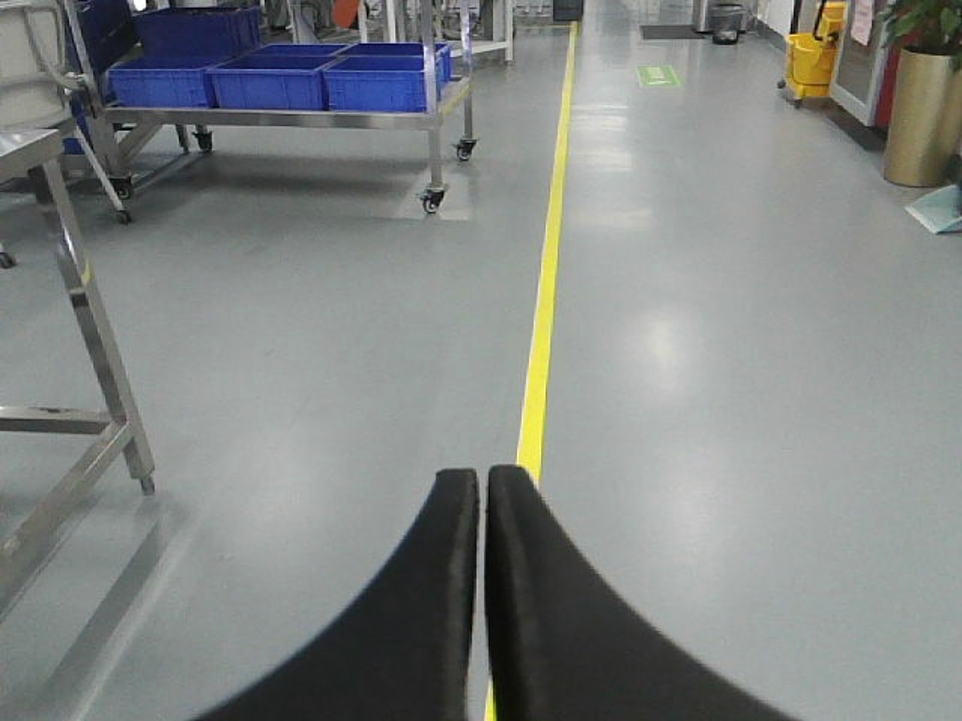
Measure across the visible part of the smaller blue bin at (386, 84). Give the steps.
Physical size ≈ 39.9 cm
Edge pixels: (326, 84), (424, 84)
Size in pixels = 424 − 326 = 98 px
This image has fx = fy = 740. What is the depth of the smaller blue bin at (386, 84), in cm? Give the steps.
Depth = focal length × physical size / size in pixels = 740 × 39.9 / 98 = 301.3 cm
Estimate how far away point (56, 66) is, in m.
2.671
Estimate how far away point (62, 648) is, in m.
1.266
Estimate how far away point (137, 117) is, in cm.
310.3
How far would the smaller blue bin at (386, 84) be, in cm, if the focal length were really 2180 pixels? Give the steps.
Depth = focal length × physical size / size in pixels = 2180 × 39.9 / 98 = 887.6 cm
